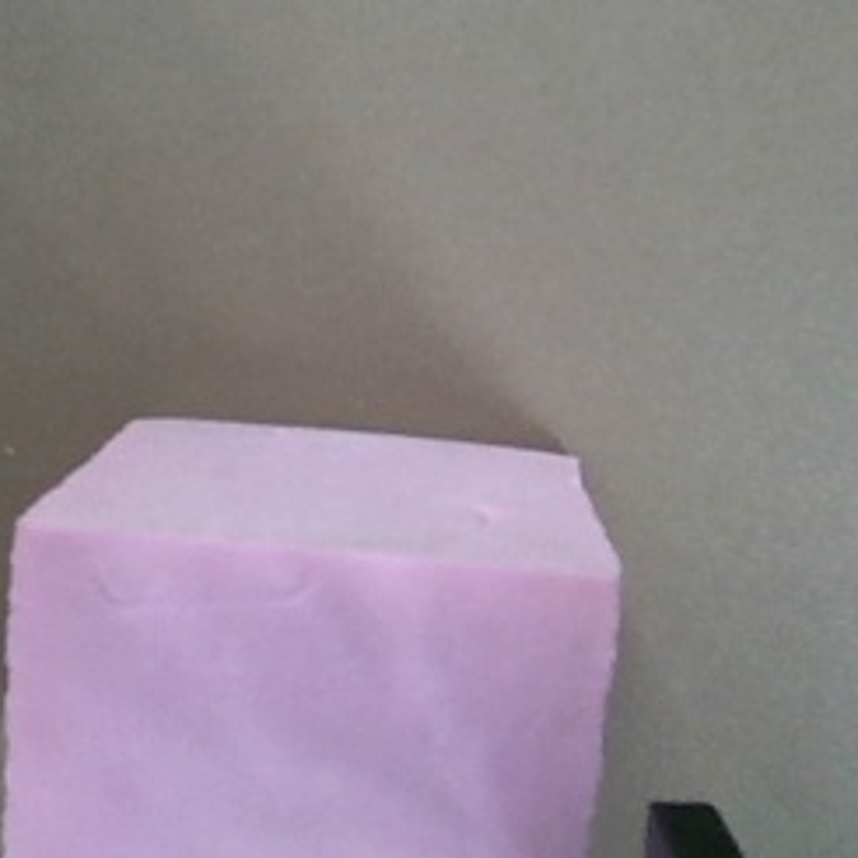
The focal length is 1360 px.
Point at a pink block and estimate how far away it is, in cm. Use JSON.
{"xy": [309, 656], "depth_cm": 13.8}
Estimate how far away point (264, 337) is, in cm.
19.6
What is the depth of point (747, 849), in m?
0.20
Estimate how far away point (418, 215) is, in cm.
19.1
